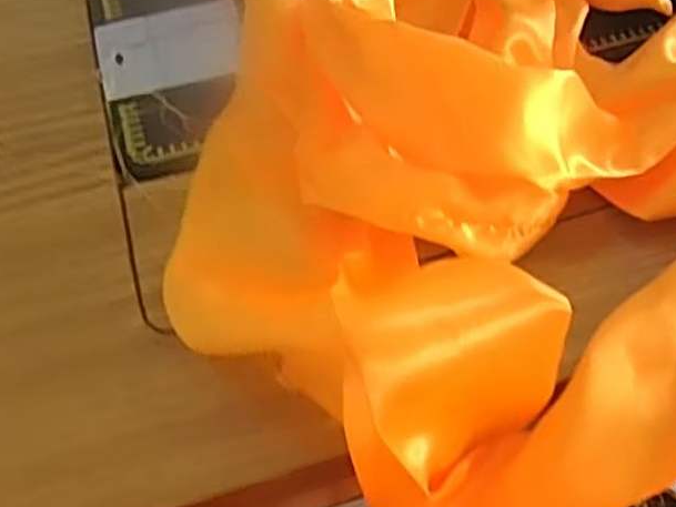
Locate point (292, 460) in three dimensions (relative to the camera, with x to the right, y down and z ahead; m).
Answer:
(-0.015, 0.079, 0.299)

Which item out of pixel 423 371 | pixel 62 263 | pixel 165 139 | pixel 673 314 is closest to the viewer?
pixel 423 371

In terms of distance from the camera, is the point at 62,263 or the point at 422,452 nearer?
the point at 422,452

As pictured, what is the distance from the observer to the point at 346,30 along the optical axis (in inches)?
13.47

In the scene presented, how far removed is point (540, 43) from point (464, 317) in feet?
0.59

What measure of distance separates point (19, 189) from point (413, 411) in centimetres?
24.0

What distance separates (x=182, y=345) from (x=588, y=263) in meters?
0.17

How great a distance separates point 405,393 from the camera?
0.833 feet

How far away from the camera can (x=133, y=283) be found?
0.36 meters

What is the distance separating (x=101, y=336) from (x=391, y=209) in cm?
13.0

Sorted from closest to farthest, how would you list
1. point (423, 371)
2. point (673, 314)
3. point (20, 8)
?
point (423, 371)
point (673, 314)
point (20, 8)

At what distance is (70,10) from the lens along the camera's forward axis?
0.50 m

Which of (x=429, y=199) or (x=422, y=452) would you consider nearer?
(x=422, y=452)

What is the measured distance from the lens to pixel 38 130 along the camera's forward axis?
17.09 inches

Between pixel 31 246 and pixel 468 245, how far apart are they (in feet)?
0.64

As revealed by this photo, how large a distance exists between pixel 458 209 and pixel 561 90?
0.06m

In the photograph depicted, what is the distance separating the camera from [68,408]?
0.32 meters

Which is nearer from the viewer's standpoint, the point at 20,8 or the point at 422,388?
the point at 422,388

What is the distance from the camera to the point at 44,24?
49.1cm

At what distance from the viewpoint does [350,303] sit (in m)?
0.26

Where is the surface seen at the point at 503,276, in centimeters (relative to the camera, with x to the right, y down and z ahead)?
(5.6, 0.8, 26.0)

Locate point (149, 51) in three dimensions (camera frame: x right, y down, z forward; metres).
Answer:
(-0.094, -0.103, 0.456)

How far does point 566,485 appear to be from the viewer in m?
0.31
